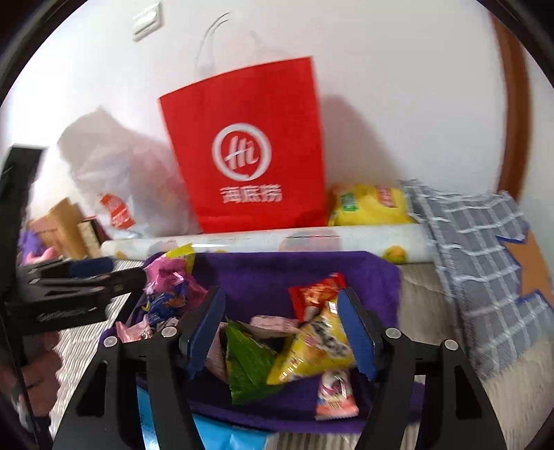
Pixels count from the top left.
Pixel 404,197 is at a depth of 33.2 centimetres.
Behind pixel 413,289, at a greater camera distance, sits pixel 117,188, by 4.5 centimetres.
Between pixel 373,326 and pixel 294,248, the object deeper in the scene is pixel 294,248.
